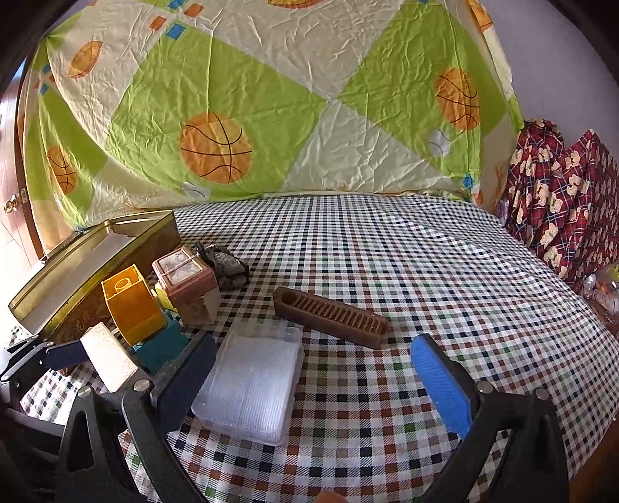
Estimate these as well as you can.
I'd like the distance from the camera to the brown ribbed holder at pixel <328, 315>. No need to be exact. Answer: 7 inches
Is it the basketball-print sheet at pixel <271, 115> or pixel <402, 416> that's farther from the camera? Answer: The basketball-print sheet at pixel <271, 115>
Identify the one closer to the camera: pixel <515, 252> or pixel <503, 302>. Answer: Pixel <503, 302>
Given pixel <318, 152> and pixel <404, 369>, return the one farther from the camera. Answer: Pixel <318, 152>
please estimate depth for pixel <223, 453>
No need to be exact. Answer: 4 inches
At what distance from the camera does pixel <351, 166> appear? No need to be exact. Answer: 18 inches
